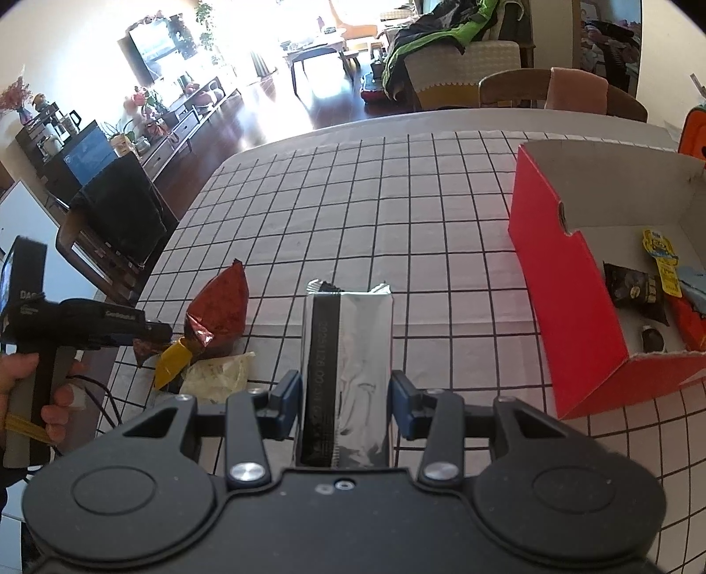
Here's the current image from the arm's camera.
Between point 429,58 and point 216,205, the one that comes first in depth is point 216,205.
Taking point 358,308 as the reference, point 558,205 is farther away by five centimetres.
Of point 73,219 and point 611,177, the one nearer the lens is point 611,177.
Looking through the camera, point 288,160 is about fifty-two centimetres away.
